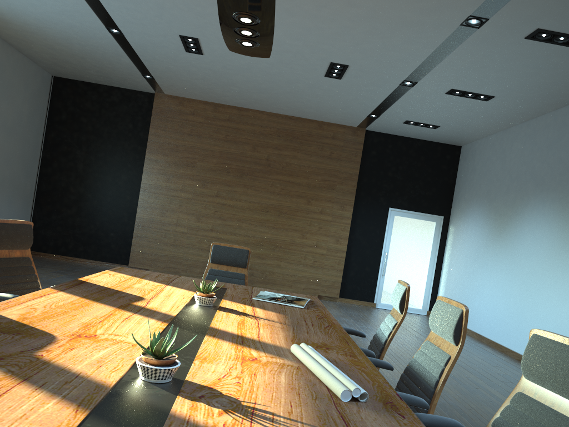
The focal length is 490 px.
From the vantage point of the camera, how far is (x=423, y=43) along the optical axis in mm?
5664

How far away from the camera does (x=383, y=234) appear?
1052cm

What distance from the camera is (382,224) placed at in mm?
10520

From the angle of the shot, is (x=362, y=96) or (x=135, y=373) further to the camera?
(x=362, y=96)

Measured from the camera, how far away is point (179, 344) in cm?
211

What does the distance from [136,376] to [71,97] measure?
9.89 meters

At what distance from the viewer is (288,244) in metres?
10.3

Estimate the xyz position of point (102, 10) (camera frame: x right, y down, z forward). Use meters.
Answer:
(-2.30, -2.85, 6.22)

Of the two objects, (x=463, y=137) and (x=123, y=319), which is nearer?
(x=123, y=319)

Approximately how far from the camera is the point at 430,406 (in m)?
2.37

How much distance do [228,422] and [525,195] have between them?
297 inches

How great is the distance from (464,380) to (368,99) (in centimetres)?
478

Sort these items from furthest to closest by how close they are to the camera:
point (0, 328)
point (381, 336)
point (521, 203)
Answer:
1. point (521, 203)
2. point (381, 336)
3. point (0, 328)

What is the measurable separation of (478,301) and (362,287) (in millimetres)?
2541

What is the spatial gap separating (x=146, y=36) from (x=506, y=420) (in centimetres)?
671

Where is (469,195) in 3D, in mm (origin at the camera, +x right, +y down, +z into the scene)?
(3679, -802, 9802)

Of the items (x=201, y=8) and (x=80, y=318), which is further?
(x=201, y=8)

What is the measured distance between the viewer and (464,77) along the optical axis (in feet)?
21.3

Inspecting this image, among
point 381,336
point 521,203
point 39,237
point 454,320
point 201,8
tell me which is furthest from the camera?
point 39,237

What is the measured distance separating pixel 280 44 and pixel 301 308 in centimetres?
412

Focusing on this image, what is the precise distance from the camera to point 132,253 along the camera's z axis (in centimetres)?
1014

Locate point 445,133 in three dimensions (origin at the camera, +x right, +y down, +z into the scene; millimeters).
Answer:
(3158, -2023, 9665)

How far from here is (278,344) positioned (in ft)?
7.81
